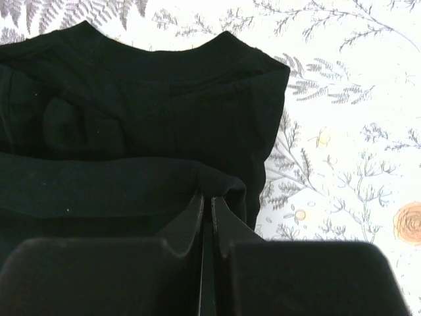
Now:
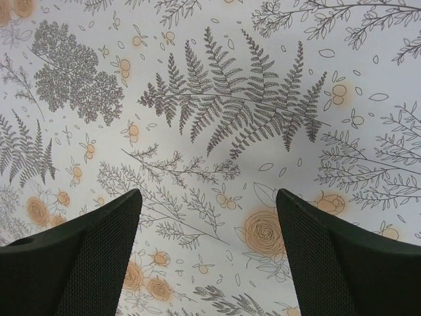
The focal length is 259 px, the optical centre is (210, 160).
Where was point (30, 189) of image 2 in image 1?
out of view
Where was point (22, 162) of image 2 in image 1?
out of view
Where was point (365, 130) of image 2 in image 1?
out of view
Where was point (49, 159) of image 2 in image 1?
out of view
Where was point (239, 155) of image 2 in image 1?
out of view
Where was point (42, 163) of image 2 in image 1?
out of view
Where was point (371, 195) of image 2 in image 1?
out of view
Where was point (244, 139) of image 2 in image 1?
out of view
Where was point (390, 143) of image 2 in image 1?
out of view
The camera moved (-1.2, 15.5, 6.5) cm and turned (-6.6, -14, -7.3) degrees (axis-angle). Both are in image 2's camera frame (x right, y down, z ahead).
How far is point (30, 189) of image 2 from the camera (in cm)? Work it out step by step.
Same point in image 1: out of view, so can't triangulate
Depth ≈ 32.2 cm
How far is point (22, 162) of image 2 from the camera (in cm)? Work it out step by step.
Same point in image 1: out of view, so can't triangulate
Depth ≈ 31.8 cm
